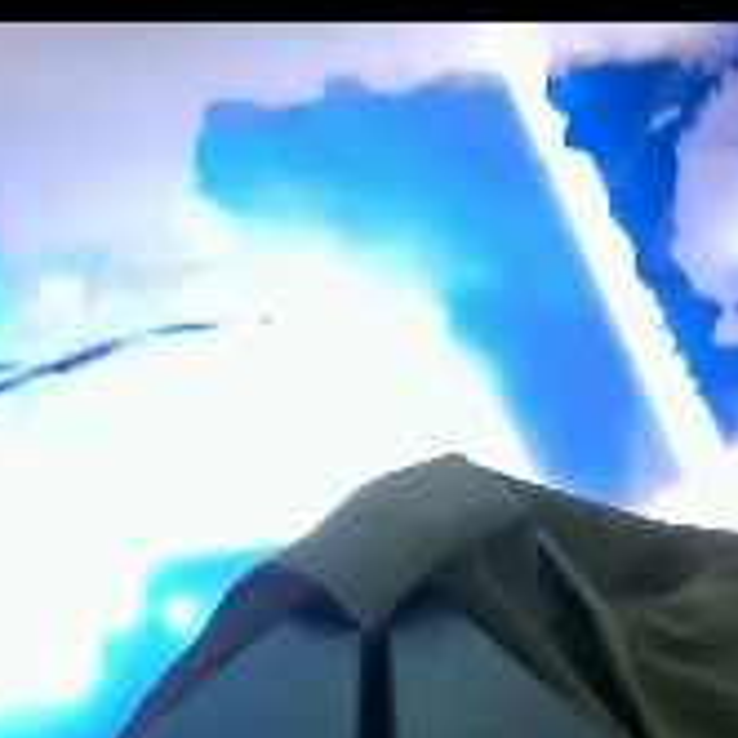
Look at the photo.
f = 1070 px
The spot at pixel 220,420 sits 64.2 centimetres from the camera.
The spot at pixel 211,260 sits 68.5 centimetres from the camera.
The spot at pixel 211,331 sits 66.9 centimetres from the camera.
The spot at pixel 100,260 sits 66.5 centimetres from the camera.
The spot at pixel 384,348 sits 68.9 centimetres from the camera.
The spot at pixel 42,593 sits 57.0 centimetres from the camera.
